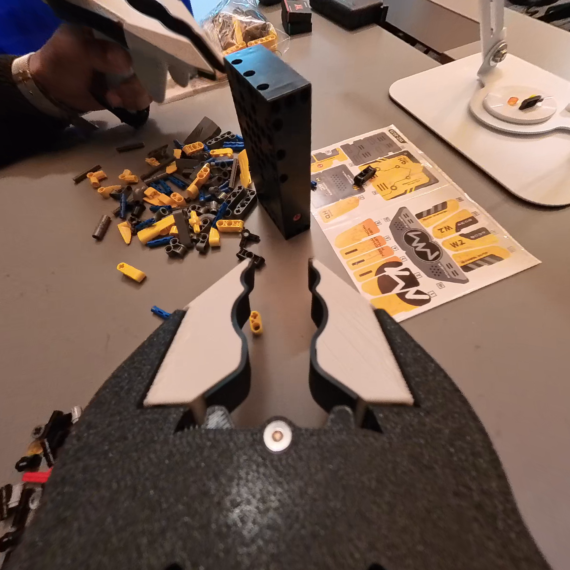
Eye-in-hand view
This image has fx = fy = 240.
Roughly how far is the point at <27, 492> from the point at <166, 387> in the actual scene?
around 6.1 inches

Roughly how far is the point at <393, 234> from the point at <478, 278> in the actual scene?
around 2.6 inches

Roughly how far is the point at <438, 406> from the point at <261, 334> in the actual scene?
around 4.7 inches

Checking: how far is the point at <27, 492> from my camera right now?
around 5.2 inches

